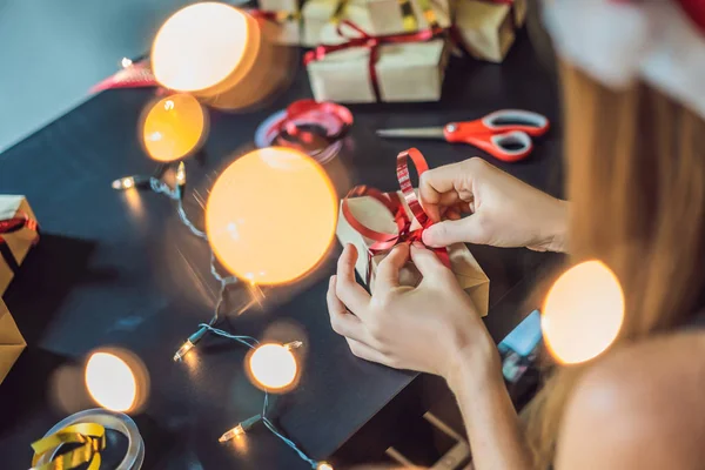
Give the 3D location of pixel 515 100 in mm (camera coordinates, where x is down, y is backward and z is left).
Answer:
(-170, -884, -205)

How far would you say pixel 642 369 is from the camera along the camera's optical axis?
421 millimetres

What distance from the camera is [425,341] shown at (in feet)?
2.03

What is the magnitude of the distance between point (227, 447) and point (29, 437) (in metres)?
0.19

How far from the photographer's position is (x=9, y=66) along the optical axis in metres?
1.06

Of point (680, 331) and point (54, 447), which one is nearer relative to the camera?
point (680, 331)

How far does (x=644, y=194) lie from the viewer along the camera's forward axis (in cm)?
45

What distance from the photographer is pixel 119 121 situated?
38.3 inches

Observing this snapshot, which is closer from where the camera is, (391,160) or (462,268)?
(462,268)

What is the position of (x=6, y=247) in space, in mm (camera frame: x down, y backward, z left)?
(13, -751, 371)

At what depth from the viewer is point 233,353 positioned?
66cm

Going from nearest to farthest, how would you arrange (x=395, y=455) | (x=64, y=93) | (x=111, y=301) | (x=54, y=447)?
(x=54, y=447) → (x=111, y=301) → (x=395, y=455) → (x=64, y=93)

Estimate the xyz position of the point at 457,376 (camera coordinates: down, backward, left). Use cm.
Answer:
(12, -61, -9)

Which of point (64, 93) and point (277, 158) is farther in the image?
point (64, 93)

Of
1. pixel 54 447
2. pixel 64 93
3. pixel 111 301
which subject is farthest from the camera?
pixel 64 93

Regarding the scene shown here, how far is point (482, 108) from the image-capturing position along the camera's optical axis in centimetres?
88

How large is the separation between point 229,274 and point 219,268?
2cm

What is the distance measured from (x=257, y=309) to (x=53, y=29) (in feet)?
2.17

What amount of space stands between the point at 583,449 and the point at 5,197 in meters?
0.66

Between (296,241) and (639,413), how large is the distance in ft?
1.38

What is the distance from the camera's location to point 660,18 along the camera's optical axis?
0.33 meters

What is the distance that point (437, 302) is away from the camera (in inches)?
24.5

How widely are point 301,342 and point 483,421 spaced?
183mm
